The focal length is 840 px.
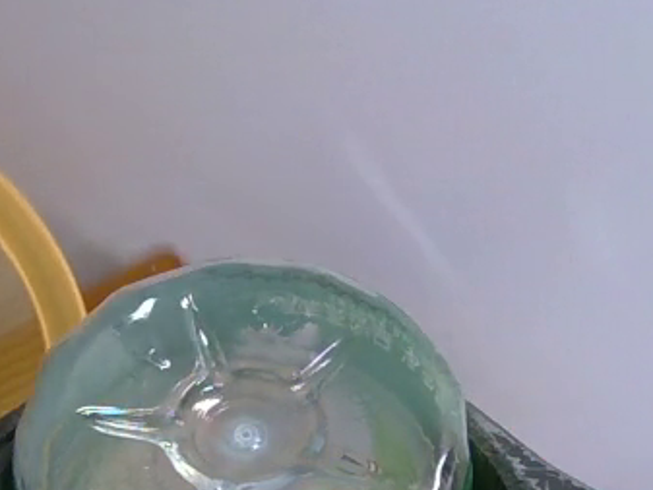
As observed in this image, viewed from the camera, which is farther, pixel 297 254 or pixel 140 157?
pixel 297 254

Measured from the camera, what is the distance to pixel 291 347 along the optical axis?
12.4 cm

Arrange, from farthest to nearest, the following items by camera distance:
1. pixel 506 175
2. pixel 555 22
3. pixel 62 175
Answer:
pixel 506 175
pixel 62 175
pixel 555 22

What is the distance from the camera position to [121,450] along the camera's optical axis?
113 mm

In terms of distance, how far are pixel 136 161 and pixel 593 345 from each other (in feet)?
1.23

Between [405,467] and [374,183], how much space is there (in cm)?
34.7

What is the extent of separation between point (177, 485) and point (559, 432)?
27.38 inches

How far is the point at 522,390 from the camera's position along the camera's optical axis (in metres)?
0.67

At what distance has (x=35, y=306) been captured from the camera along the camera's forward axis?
0.34 meters

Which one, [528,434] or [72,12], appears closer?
[72,12]

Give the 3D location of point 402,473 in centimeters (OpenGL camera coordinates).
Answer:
(1.0, -3.1, -11.3)

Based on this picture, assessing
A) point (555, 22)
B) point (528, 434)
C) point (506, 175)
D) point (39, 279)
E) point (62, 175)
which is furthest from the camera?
point (528, 434)

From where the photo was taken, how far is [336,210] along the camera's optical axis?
0.47m

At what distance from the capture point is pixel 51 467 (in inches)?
4.37

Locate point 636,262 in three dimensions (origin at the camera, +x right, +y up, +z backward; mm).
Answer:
(198, -12, -542)

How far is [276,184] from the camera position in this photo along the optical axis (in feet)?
1.47

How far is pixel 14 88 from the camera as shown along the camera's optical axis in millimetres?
373

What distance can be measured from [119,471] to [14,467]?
0.01 metres

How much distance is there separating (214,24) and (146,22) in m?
0.03

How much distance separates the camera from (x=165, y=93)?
390 millimetres

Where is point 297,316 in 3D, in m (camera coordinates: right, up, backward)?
(-0.005, -0.011, -0.127)

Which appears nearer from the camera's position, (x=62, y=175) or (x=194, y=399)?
(x=194, y=399)

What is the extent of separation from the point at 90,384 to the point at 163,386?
1.1 centimetres
